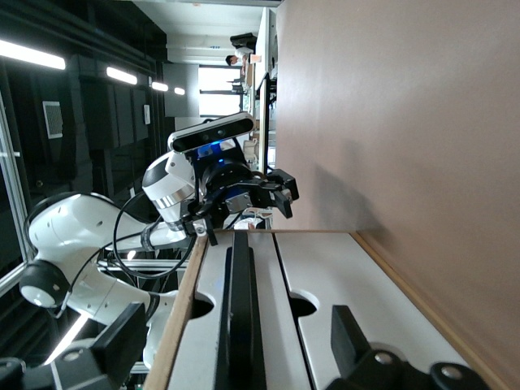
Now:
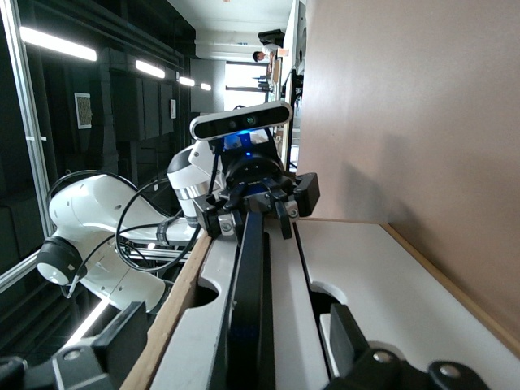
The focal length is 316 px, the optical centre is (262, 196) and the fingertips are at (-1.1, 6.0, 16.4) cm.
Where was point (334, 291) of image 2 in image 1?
[310, 297]
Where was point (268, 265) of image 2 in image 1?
[253, 277]
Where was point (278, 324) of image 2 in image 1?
[265, 328]
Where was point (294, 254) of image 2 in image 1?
[275, 266]
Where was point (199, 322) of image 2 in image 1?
[200, 331]
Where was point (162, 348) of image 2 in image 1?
[174, 354]
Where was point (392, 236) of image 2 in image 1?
[359, 243]
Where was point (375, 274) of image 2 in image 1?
[343, 279]
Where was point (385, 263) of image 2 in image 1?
[351, 269]
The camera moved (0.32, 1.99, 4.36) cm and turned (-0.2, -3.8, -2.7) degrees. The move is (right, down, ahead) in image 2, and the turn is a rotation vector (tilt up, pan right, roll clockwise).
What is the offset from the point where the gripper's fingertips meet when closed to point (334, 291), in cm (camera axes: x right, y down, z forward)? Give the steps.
Same point in image 1: (310, 297)
Lens distortion: small
With the camera's turn undone = (310, 297) rotated by (0.2, 3.8, 2.7) degrees = (327, 300)
Disparity in y = 300 − 291 = 9 px, too small to triangulate
Depth by eye ≈ 21.9 cm
Right of the camera = (x − centre x) × depth ÷ focal length = (334 − 262) × 21.9 ÷ 316 = 5.0 cm
Down from the camera = (y − centre y) × depth ÷ focal length = (291 − 196) × 21.9 ÷ 316 = 6.6 cm
Offset = (right, down, depth) − fingertips = (5.0, 6.6, 21.9) − (-1.1, 6.0, 16.4) = (6.1, 0.6, 5.5) cm
Between the fingers? no
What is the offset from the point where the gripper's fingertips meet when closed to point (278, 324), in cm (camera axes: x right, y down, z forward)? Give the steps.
Same point in image 1: (265, 328)
Lens distortion: small
With the camera's turn undone = (265, 328) rotated by (0.2, 3.8, 2.7) degrees = (280, 327)
Disparity in y = 327 − 324 = 3 px, too small to triangulate
Depth by eye ≈ 17.7 cm
Right of the camera = (x − centre x) × depth ÷ focal length = (278 − 262) × 17.7 ÷ 316 = 0.9 cm
Down from the camera = (y − centre y) × depth ÷ focal length = (324 − 196) × 17.7 ÷ 316 = 7.2 cm
Offset = (right, down, depth) − fingertips = (0.9, 7.2, 17.7) − (-1.1, 6.0, 16.4) = (2.0, 1.2, 1.3) cm
Between the fingers? maybe
